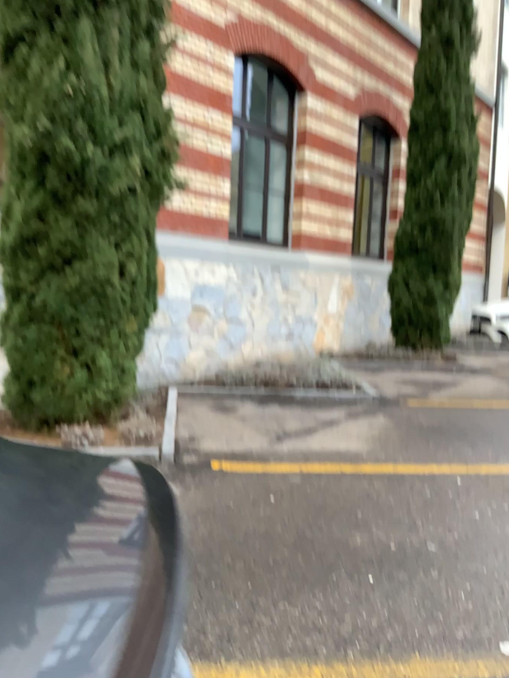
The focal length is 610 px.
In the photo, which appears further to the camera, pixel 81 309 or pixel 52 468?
pixel 81 309

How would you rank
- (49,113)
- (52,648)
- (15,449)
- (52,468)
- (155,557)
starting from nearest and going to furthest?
1. (52,648)
2. (155,557)
3. (52,468)
4. (15,449)
5. (49,113)

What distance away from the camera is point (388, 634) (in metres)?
2.36

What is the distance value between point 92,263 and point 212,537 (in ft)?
7.11

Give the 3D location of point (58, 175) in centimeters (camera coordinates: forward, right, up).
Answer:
(421, -136, 113)

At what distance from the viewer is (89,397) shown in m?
4.53

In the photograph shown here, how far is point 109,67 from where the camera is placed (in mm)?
4227

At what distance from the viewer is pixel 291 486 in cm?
391

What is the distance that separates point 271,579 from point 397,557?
2.20ft

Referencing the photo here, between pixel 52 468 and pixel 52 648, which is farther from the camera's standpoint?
pixel 52 468

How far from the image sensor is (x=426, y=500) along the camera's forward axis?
3.74 metres

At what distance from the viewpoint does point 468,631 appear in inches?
94.6

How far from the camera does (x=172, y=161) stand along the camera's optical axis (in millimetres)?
4835

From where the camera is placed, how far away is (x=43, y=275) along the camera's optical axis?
4.38 meters

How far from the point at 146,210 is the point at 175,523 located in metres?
3.93

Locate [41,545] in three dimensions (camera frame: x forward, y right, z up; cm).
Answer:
(81, -28, -27)

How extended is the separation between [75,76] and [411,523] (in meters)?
3.54

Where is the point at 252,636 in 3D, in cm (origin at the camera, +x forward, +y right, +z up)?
(231, -1, -113)

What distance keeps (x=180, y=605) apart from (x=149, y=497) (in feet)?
0.85

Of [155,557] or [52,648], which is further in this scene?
[155,557]

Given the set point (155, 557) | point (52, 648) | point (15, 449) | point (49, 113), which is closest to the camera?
point (52, 648)

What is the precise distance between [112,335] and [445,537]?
2.70 meters

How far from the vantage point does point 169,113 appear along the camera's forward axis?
4.67m
